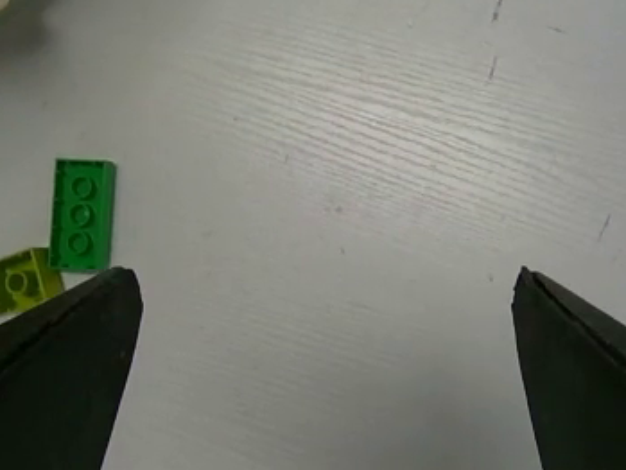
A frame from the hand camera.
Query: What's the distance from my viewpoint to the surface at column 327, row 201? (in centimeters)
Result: 39 centimeters
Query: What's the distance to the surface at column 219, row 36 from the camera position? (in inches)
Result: 16 inches
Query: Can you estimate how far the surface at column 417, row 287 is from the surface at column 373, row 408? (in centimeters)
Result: 7 centimeters
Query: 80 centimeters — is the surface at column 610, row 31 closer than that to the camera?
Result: Yes
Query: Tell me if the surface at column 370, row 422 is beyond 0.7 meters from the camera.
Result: No
